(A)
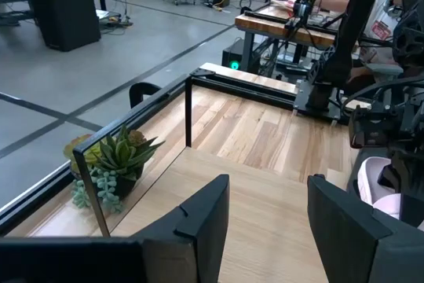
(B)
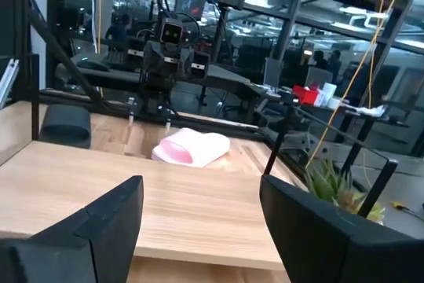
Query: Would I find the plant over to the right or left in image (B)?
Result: Right.
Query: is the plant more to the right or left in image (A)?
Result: Left.
